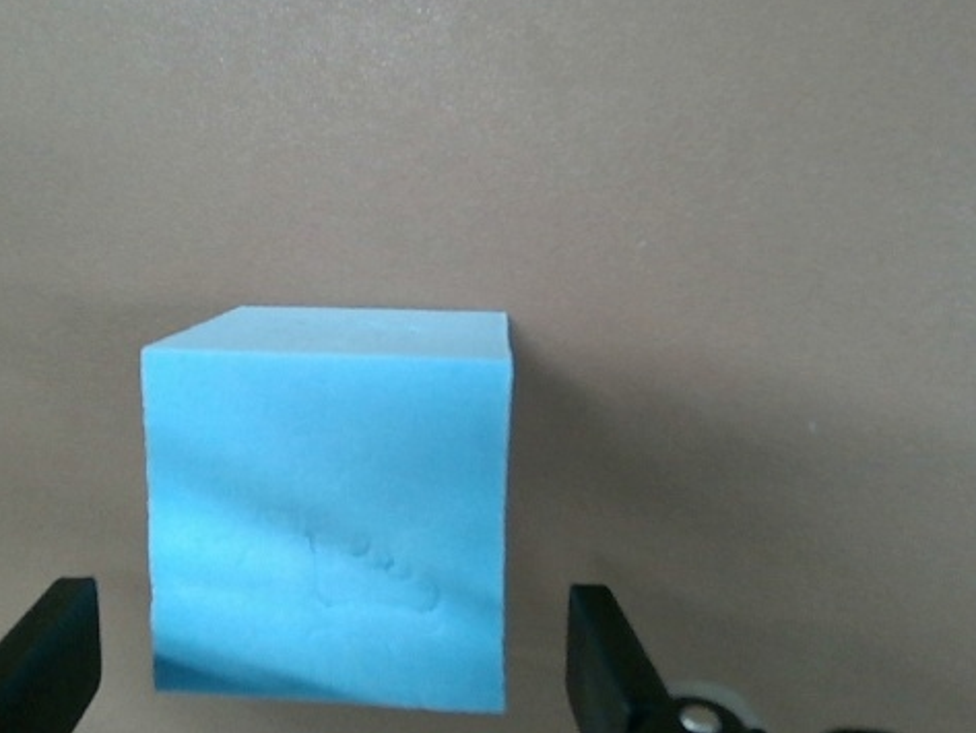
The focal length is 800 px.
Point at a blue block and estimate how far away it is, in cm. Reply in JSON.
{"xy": [327, 444], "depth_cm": 12.4}
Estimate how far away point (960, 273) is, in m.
0.172
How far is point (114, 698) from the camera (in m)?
0.202
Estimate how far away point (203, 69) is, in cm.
18.4
